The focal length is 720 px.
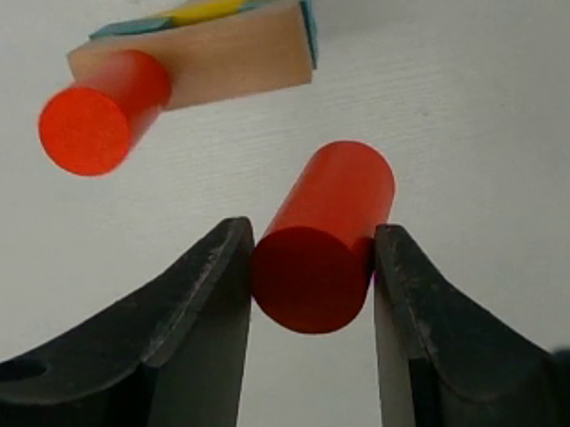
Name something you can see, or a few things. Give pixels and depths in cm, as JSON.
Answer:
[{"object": "tan block", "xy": [211, 63], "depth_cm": 22.6}]

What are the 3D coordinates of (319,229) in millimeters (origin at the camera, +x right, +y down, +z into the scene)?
(7, 3, 134)

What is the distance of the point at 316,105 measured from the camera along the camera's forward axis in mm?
369

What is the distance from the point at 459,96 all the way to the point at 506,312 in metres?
0.134

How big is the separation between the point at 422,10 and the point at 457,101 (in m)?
0.051

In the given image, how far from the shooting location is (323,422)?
45.3 centimetres

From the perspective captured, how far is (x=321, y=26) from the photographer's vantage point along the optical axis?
13.86 inches

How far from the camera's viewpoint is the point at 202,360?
96 millimetres

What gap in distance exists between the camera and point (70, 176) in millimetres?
395

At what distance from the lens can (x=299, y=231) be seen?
135mm

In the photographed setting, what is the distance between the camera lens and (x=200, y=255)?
12.3 centimetres

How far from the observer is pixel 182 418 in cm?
8.3

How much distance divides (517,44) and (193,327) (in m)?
0.303

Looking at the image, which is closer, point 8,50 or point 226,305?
point 226,305

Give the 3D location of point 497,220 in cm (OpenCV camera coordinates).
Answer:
(11.7, 0.4, 38.9)

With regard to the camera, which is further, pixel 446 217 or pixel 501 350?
pixel 446 217

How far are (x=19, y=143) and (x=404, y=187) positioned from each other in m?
0.207
